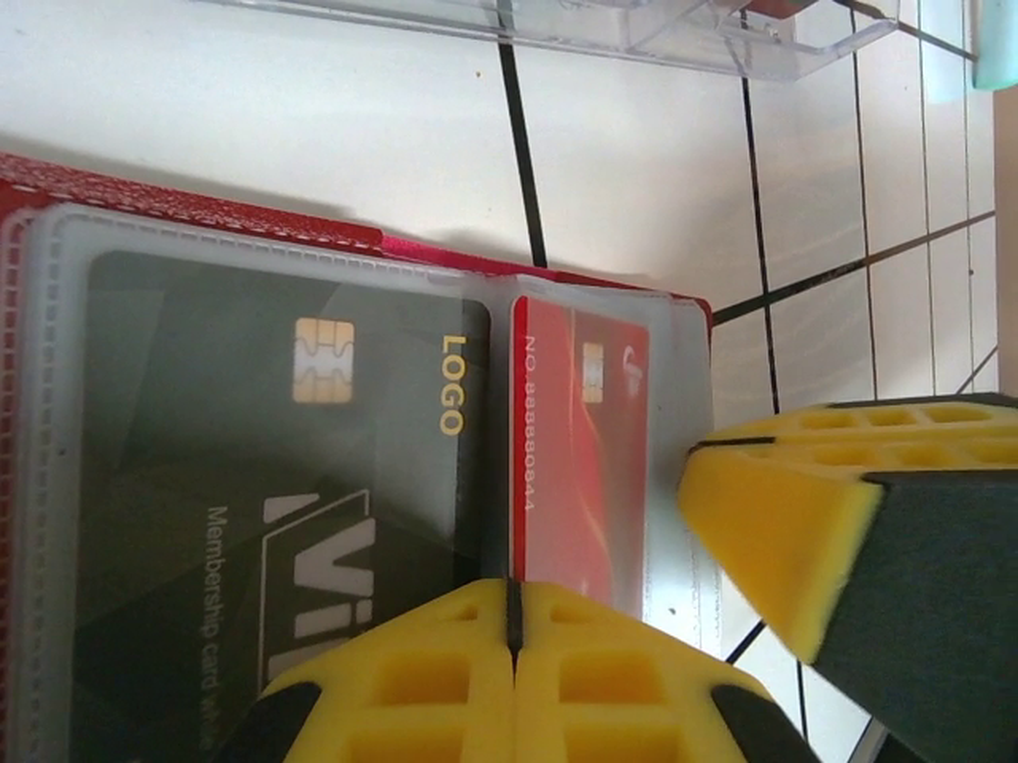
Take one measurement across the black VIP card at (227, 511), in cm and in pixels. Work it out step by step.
Actual span ≈ 5.2 cm
Edges: (79, 505), (475, 523)
Span in pixels = √((475 - 79)² + (523 - 505)²) = 396 px
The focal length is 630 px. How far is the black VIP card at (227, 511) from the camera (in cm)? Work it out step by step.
Distance from the camera = focal length × actual span / span in pixels = 630 × 5.2 / 396 = 8.3 cm
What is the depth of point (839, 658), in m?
0.106
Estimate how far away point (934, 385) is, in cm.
34.2
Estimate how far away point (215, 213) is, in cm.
7.6
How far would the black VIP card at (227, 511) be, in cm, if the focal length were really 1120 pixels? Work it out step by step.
Distance from the camera = focal length × actual span / span in pixels = 1120 × 5.2 / 396 = 14.7 cm
